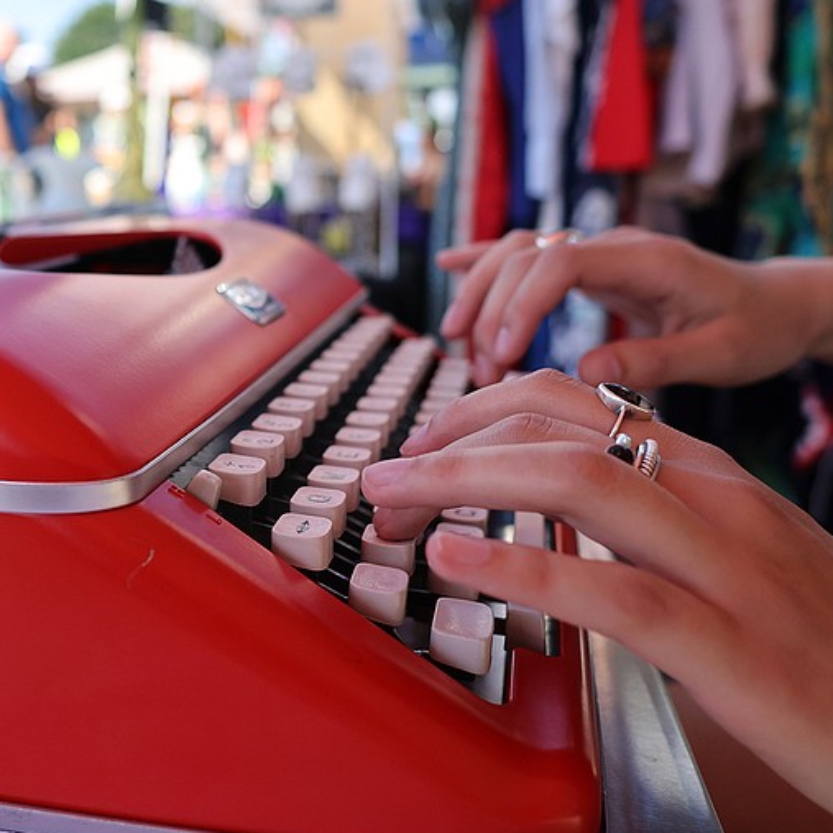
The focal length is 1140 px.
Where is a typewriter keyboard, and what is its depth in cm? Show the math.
Position in the image: (334, 518)
Edges: (283, 383), (506, 687)
Size in pixels = √((506 - 283)² + (687 - 383)²) = 377 px
True size ≈ 10.6 cm
Depth = focal length · true size / size in pixels = 1140 · 10.6 / 377 = 32.1 cm
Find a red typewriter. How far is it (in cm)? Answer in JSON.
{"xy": [2, 554], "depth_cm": 28.1}
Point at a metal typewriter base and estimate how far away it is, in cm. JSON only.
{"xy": [5, 812], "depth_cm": 28.3}
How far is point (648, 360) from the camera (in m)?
0.438
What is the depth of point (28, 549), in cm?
28.0
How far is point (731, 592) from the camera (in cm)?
26.1
